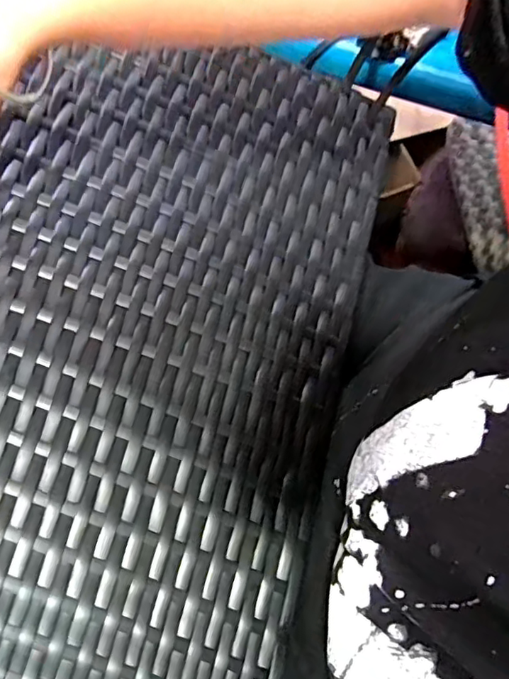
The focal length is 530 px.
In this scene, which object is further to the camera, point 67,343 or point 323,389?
point 323,389

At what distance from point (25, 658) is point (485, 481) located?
0.252 m

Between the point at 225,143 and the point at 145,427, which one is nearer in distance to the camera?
the point at 145,427

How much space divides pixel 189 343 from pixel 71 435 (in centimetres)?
10.2

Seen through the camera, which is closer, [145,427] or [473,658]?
[473,658]

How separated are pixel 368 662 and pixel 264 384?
7.51 inches

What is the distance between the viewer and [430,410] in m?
0.243

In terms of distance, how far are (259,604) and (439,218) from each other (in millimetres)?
919

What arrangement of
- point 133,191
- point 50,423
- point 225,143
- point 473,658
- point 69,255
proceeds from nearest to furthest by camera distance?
1. point 473,658
2. point 50,423
3. point 69,255
4. point 133,191
5. point 225,143

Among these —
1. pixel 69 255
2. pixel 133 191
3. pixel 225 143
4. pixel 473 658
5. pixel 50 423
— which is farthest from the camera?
pixel 225 143

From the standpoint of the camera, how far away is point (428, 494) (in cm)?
22.7

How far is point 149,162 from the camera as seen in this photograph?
0.412 m

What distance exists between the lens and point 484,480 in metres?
0.216

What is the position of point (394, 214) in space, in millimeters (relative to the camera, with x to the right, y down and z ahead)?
(258, -222, 1179)

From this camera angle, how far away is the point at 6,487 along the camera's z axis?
11.39 inches

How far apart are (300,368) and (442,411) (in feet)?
0.523

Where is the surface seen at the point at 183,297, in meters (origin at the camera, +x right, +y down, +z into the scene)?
(-0.052, -0.024, 0.380)

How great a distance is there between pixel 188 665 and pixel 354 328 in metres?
0.270

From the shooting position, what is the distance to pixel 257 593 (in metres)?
0.318

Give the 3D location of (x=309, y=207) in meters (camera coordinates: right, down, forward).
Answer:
(0.036, -0.092, 0.447)

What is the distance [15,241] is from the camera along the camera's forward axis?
35.0 cm

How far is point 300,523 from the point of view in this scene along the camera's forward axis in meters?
0.346

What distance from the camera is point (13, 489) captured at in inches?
11.44
